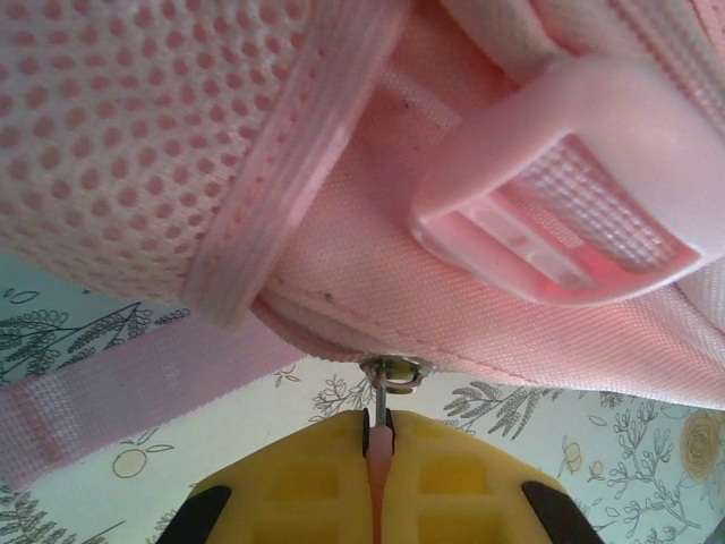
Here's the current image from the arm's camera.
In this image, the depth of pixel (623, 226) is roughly 2.3 in.
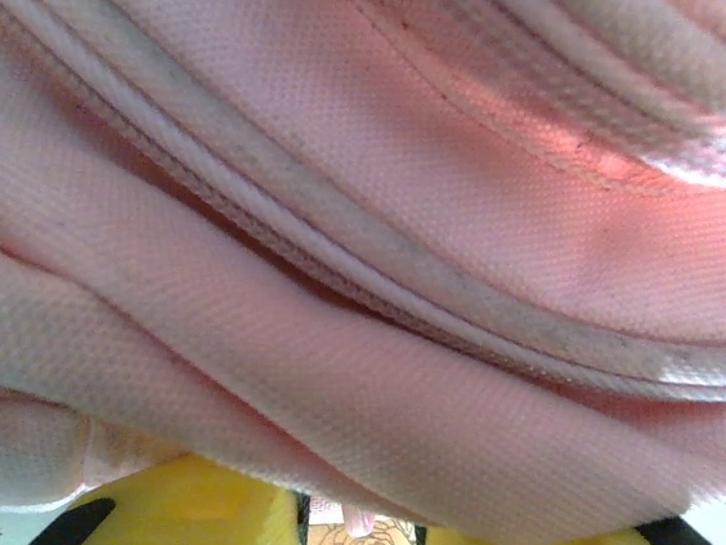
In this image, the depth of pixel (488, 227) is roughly 2.6 in.
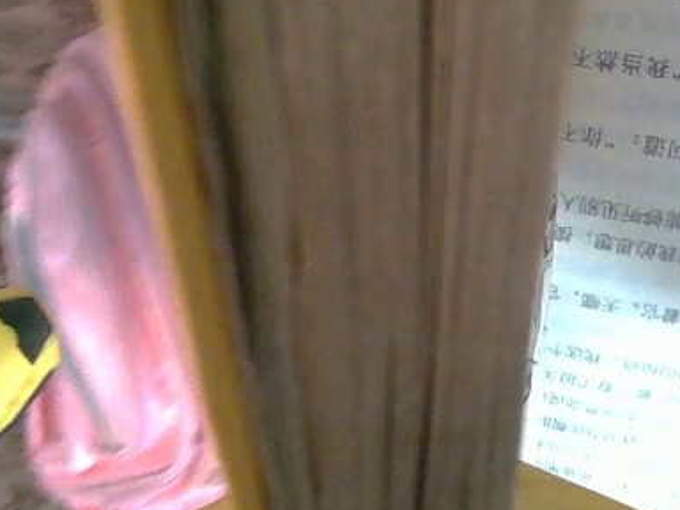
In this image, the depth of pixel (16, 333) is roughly 9.2 in.
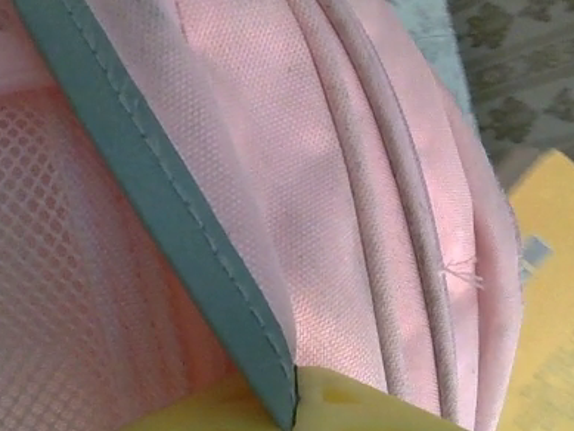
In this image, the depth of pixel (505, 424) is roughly 12.0 in.
